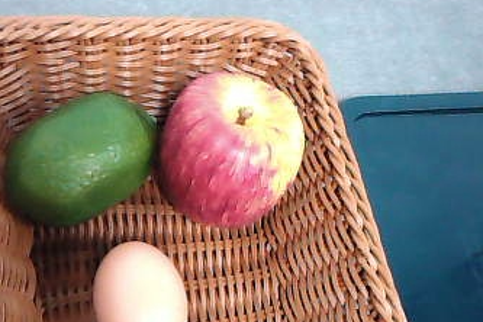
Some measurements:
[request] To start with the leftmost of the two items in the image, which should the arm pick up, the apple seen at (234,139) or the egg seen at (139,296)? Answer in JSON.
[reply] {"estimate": "the egg"}
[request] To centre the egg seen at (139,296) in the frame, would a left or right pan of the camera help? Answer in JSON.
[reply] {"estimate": "left"}
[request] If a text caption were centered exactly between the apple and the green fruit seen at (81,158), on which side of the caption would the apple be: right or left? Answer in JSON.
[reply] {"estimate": "right"}
